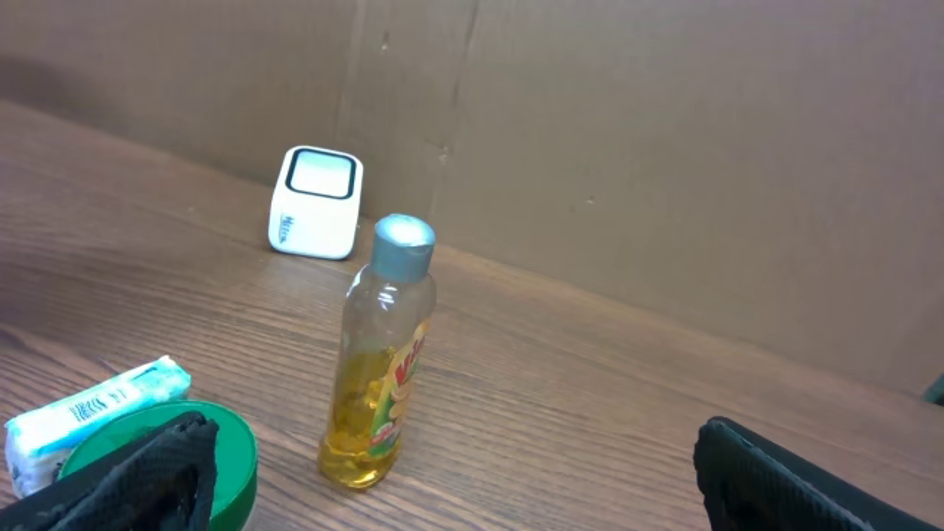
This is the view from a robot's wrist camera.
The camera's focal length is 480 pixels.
Suppose a tracker confused the two and placed the bottle at pixel (391, 294) at the green-lidded jar at pixel (238, 452)'s location. In the image, is its error toward the left or right?
Left

With x set to the green-lidded jar at pixel (238, 452)'s center column, would img[:, :x] contain the bottle at pixel (391, 294)'s center?
No

